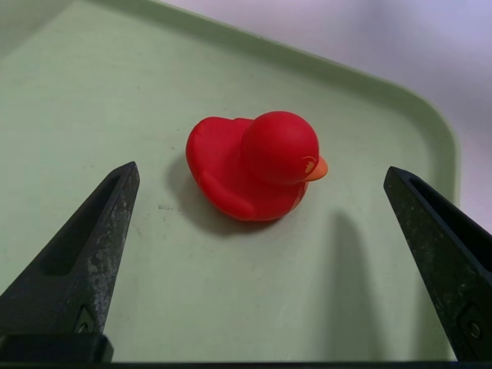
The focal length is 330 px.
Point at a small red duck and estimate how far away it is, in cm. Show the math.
Position in the image: (255, 160)
Opposite edges: (252, 119), (262, 220)
Apparent size = √((262 - 252)² + (220 - 119)²) = 101 px
True size ≈ 3.7 cm
Depth = focal length × true size / apparent size = 330 × 3.7 / 101 = 12.1 cm
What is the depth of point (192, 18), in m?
0.188
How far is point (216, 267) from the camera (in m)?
0.126
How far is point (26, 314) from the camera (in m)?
0.064
